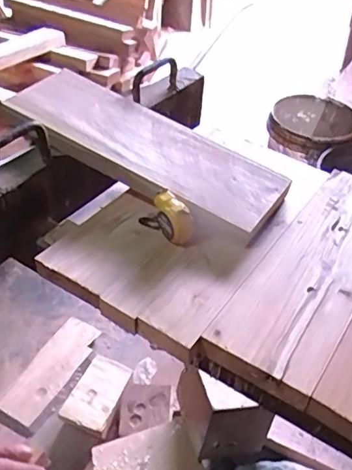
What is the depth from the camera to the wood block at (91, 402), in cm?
125.5
